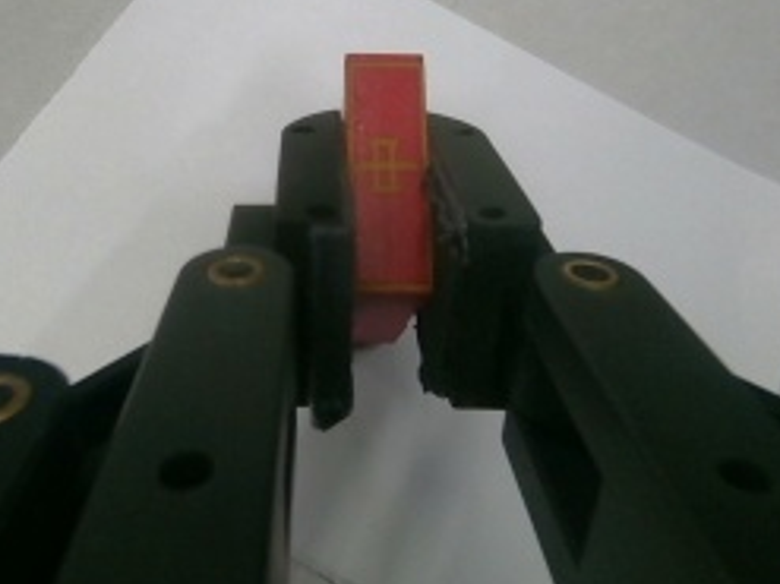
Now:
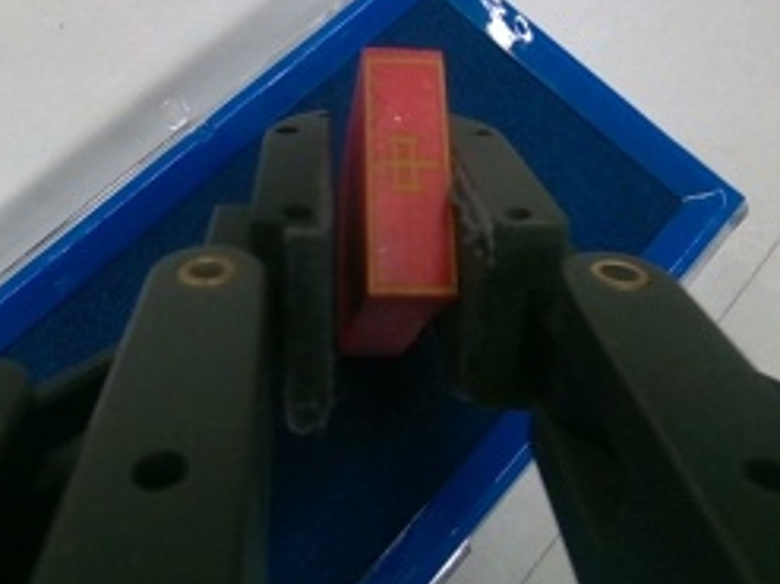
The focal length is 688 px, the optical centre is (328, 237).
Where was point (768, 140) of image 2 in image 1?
out of view
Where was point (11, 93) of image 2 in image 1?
out of view
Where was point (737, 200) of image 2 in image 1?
out of view
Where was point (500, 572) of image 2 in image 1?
out of view
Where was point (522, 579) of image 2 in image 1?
out of view
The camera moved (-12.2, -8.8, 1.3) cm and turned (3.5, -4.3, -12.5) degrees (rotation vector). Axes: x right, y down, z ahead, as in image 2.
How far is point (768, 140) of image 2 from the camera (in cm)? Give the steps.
Same point in image 1: out of view, so can't triangulate
Estimated depth ≈ 15.5 cm
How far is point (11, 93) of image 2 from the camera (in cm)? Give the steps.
Same point in image 1: out of view, so can't triangulate
Estimated depth ≈ 14.4 cm
